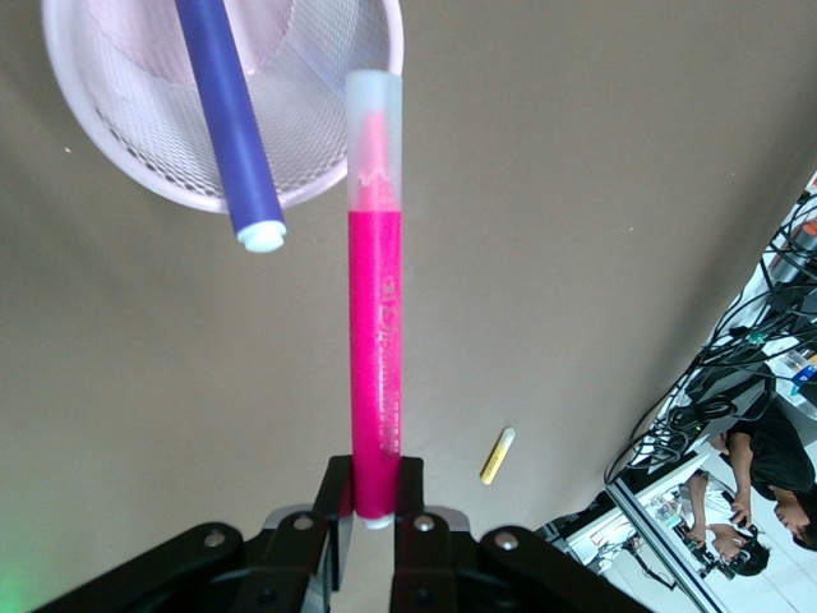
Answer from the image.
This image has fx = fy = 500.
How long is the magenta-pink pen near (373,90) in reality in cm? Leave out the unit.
12.9
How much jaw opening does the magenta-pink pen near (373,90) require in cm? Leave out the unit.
1.4
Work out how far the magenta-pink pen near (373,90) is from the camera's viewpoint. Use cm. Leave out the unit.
12.5
